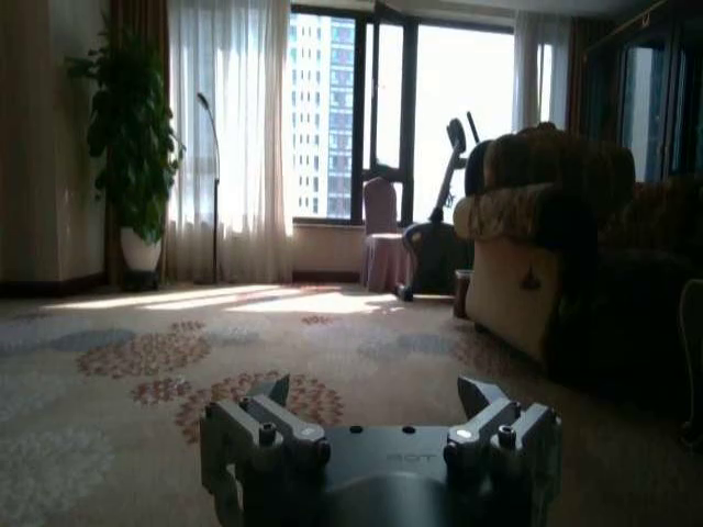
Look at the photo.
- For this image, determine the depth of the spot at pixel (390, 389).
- about 146.1 centimetres
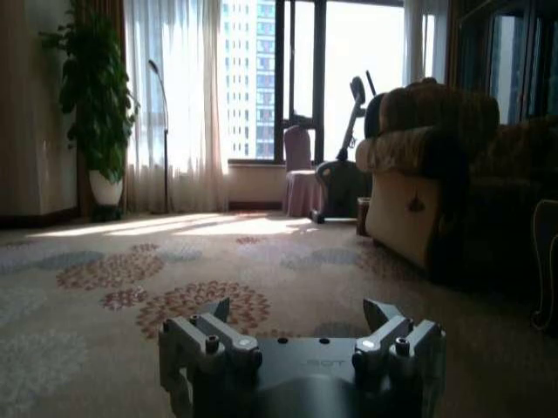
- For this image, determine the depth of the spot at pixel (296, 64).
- about 404.9 centimetres
